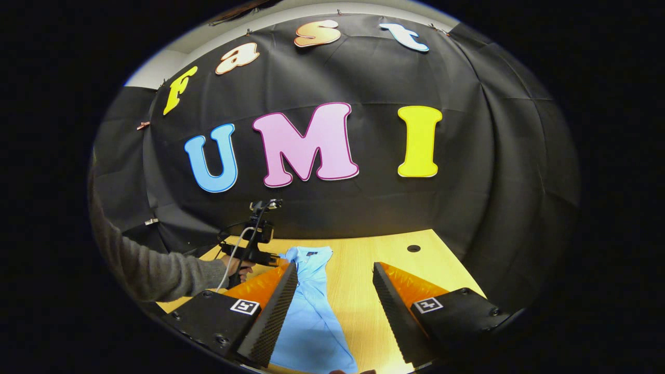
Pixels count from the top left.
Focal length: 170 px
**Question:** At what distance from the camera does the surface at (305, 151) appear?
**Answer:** About 22 in.

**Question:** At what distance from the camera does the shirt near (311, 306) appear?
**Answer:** About 13 in.

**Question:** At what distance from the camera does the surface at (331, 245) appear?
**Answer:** About 26 in.

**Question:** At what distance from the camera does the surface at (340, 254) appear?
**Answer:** About 23 in.

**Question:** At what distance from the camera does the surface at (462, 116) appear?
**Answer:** About 18 in.

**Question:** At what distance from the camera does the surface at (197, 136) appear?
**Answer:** About 21 in.

